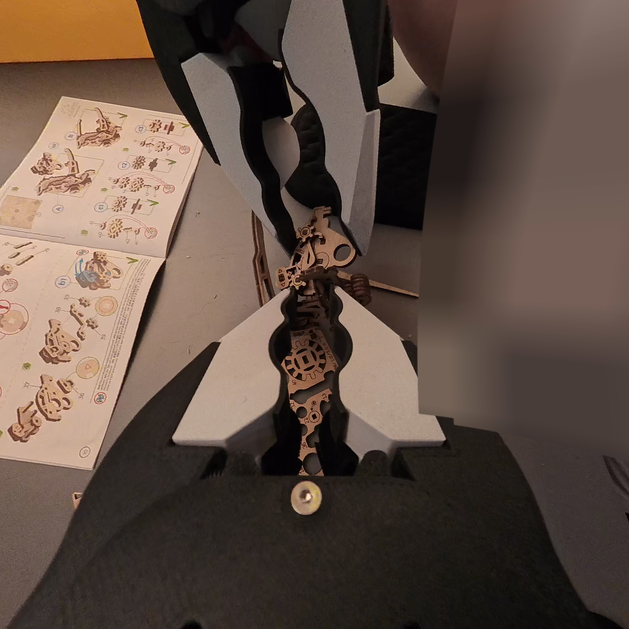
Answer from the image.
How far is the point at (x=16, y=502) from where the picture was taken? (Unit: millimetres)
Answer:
159
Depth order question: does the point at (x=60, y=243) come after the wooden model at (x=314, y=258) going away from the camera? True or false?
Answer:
true
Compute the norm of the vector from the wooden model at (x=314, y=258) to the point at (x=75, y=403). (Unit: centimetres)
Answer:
18.6
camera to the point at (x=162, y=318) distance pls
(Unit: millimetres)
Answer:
199
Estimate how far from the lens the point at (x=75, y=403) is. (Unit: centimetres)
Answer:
17.7
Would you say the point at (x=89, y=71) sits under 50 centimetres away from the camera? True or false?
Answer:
true
